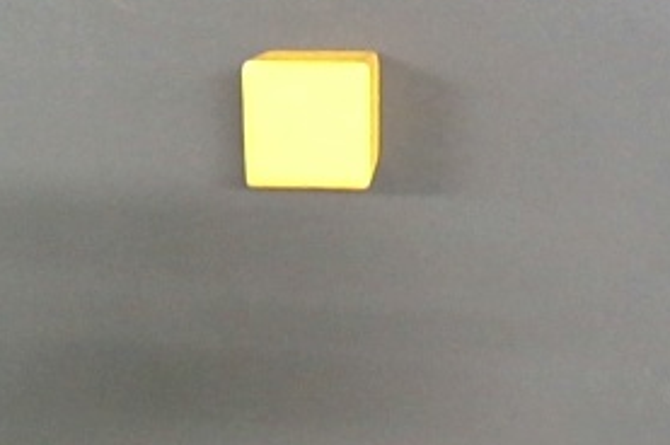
How wide is the yellow block from the gripper's point of view?
[a] 5.2 cm
[b] 3.7 cm
a

